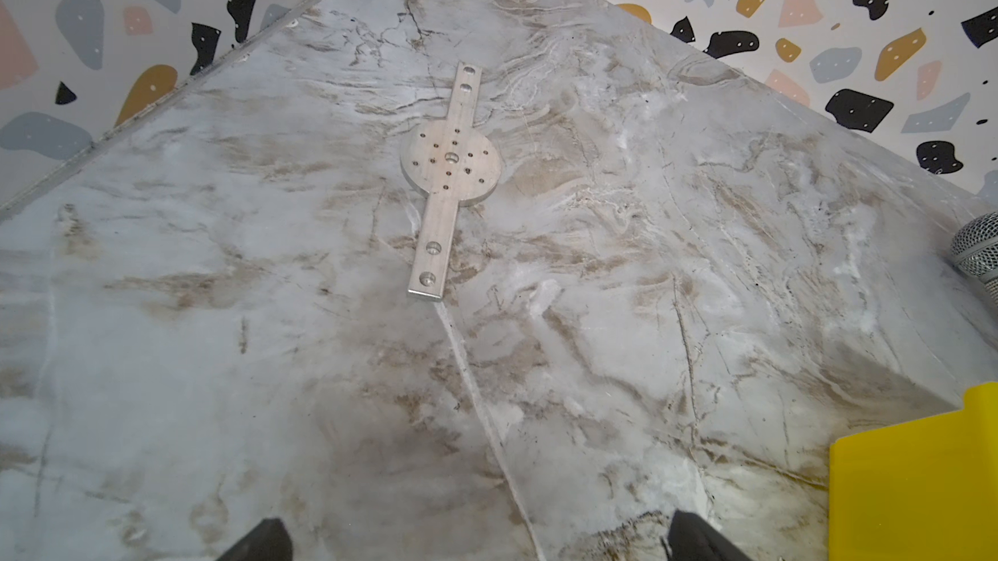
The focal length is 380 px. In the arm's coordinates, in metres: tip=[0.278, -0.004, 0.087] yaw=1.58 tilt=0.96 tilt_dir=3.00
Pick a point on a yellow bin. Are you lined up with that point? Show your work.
Yellow bin: pixel (934, 479)
Spot straight below the gripper: (438, 538)
Gap right in the picture ≈ 0.212 m
Gap up in the picture ≈ 0.019 m
Picture right, in the arm's axes = (cos(yaw), sin(yaw)) = (cos(1.58), sin(1.58)) = (-0.009, 1.000)
Picture up, in the arm's axes = (-sin(yaw), cos(yaw)) = (-1.000, -0.009)
Move = gap right × picture right + gap up × picture up = 0.212 × (-0.009, 1.000) + 0.019 × (-1.000, -0.009) = (-0.021, 0.212) m
New position = tip + move = (0.278, -0.004) + (-0.021, 0.212) = (0.257, 0.208) m
Distance to move = √((-0.021)² + 0.212²) = 0.213 m
Lined up (within 0.02 m)? 0.213 ≥ 0.02, so no
